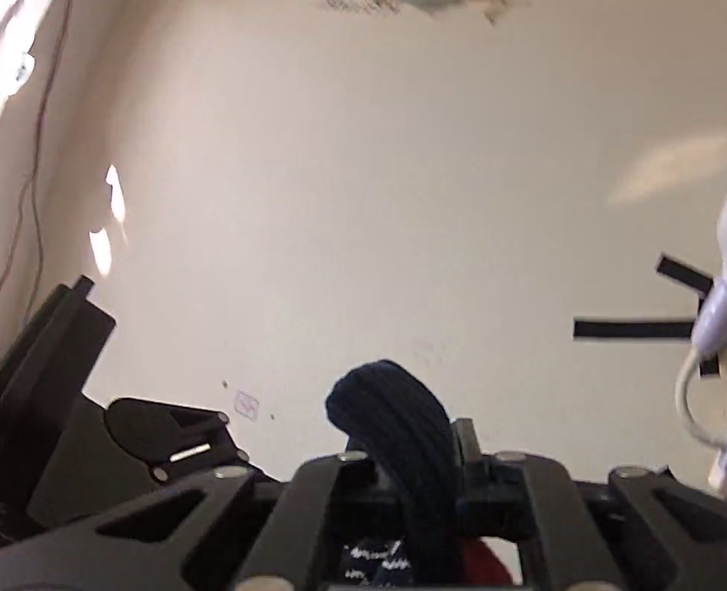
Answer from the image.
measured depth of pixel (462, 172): 54 centimetres
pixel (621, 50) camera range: 49 centimetres
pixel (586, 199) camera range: 48 centimetres
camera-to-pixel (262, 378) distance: 60 centimetres
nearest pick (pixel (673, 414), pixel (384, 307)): Pixel (673, 414)
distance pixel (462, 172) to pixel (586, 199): 13 centimetres
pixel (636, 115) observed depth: 47 centimetres
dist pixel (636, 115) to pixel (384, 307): 32 centimetres
